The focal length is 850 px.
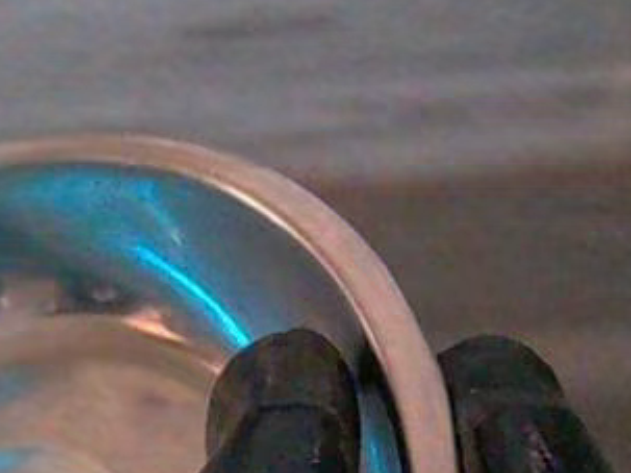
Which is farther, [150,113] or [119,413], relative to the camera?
[150,113]

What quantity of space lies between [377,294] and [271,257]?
2.5 cm

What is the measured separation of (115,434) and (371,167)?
66mm

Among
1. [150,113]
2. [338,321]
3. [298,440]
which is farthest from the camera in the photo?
[150,113]

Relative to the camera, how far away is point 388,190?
153 millimetres

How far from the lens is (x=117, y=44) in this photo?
22.1 cm

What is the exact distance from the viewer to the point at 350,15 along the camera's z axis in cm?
21.1

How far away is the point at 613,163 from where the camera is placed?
6.04 inches

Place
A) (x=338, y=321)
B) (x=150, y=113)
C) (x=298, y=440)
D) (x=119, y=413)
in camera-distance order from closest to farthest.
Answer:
(x=298, y=440) < (x=338, y=321) < (x=119, y=413) < (x=150, y=113)

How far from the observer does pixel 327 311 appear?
11.4 centimetres

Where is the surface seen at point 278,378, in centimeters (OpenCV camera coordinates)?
(-0.4, 1.5, 8.8)

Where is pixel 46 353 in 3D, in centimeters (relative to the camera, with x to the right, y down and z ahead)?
(-4.8, 2.1, 15.2)

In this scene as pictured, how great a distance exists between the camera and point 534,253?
0.139 m

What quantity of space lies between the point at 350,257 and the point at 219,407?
2.9cm

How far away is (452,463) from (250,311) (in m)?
0.059

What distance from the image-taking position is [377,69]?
0.622ft

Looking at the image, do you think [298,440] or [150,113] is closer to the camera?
[298,440]

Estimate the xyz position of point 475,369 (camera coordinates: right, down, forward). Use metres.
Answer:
(0.017, 0.014, 0.090)

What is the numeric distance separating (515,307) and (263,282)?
3.9 centimetres

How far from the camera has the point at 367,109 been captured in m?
0.177

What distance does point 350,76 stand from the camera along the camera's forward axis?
18.9cm

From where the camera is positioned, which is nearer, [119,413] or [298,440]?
[298,440]
